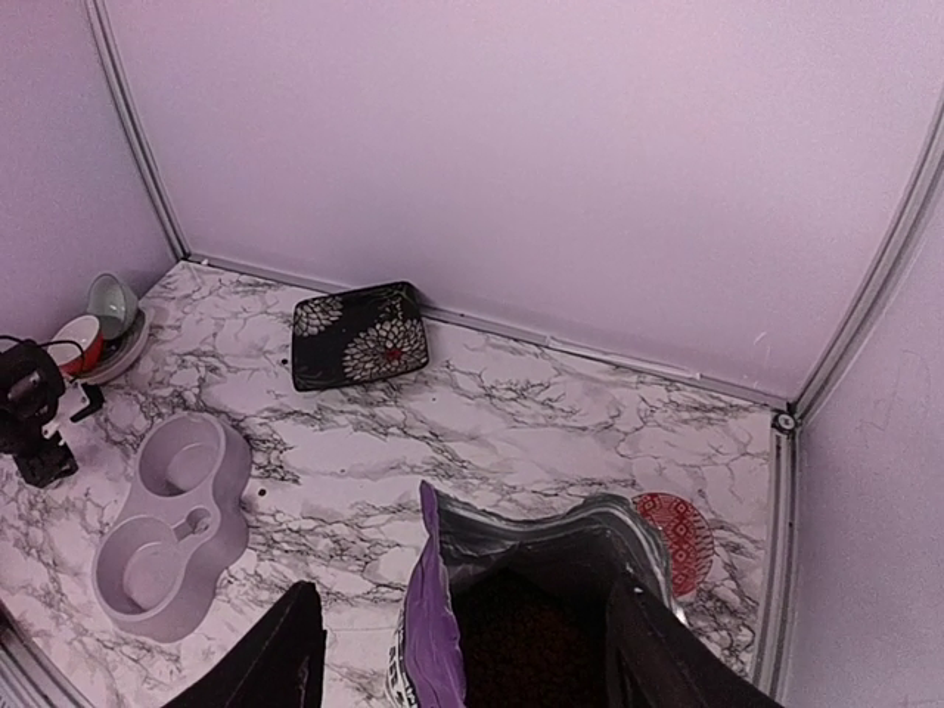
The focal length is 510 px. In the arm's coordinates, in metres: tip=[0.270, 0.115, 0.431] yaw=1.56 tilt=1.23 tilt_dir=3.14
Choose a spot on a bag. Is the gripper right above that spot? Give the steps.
Bag: pixel (428, 621)
Spot straight below the gripper: (473, 677)
Error right in the picture ≈ -0.019 m
Error up in the picture ≈ 0.028 m
Picture right, in the arm's axes = (cos(yaw), sin(yaw)) = (cos(1.56), sin(1.56)) = (0.011, 1.000)
Picture up, in the arm's axes = (-sin(yaw), cos(yaw)) = (-1.000, 0.011)
Move = error right × picture right + error up × picture up = -0.019 × (0.011, 1.000) + 0.028 × (-1.000, 0.011) = (-0.028, -0.019) m
Target = tip + move = (0.270, 0.115) + (-0.028, -0.019) = (0.242, 0.096) m
Distance to move = √((-0.028)² + (-0.019)²) = 0.034 m
Lined up (within 0.02 m)? 0.034 ≥ 0.02, so no
